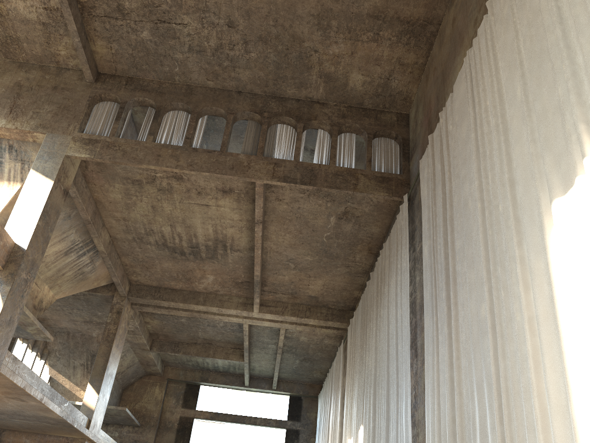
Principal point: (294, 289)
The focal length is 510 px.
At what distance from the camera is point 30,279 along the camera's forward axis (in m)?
10.7

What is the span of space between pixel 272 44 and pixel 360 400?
365 inches

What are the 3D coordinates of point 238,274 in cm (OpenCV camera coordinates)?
(-190, -51, 1692)

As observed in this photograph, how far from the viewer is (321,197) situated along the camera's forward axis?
1292 cm

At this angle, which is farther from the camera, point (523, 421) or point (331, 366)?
point (331, 366)

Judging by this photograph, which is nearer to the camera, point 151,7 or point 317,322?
point 151,7

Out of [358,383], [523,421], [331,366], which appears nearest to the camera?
[523,421]

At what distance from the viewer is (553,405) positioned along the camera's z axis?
4454mm

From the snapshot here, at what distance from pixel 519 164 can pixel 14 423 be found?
1478cm

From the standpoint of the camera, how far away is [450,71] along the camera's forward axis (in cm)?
974

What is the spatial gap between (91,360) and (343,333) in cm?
1126

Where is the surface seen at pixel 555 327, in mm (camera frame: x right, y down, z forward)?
(2404, 349, 4668)

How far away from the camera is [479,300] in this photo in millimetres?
6473

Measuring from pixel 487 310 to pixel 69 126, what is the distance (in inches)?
412

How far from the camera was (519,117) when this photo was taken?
598 cm

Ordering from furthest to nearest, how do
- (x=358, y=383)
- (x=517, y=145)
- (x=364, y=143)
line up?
1. (x=364, y=143)
2. (x=358, y=383)
3. (x=517, y=145)

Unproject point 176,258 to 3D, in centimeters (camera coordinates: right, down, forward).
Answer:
(-385, -101, 1637)

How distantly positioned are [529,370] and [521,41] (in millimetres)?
4103

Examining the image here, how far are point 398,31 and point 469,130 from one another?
15.6 feet

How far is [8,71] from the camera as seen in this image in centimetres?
1261

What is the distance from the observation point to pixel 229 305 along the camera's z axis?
1817cm

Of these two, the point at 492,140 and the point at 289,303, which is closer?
the point at 492,140

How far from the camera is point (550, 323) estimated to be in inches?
187
